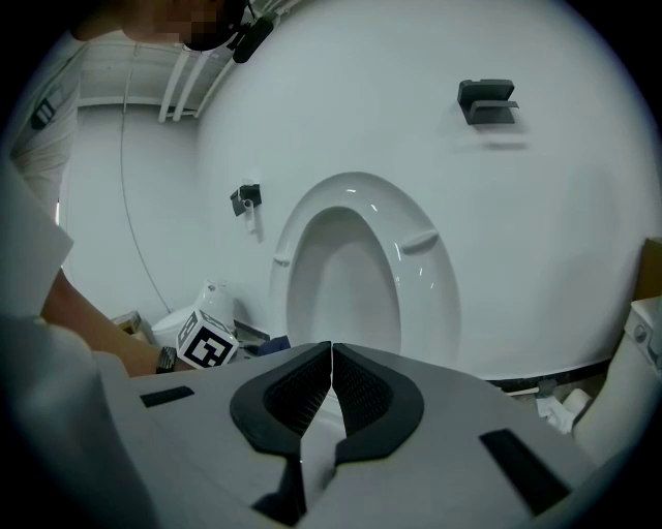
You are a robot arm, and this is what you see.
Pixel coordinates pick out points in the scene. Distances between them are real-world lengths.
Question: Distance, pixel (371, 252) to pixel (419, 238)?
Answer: 82 millimetres.

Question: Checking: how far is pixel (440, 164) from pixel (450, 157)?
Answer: 40 millimetres.

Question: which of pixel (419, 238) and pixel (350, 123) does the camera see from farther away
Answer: Pixel (350, 123).

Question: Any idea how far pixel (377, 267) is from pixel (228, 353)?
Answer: 260 millimetres.

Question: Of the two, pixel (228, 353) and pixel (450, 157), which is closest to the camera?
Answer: Pixel (228, 353).

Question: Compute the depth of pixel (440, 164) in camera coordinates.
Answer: 358 millimetres.

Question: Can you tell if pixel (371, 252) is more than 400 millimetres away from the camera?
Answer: No.

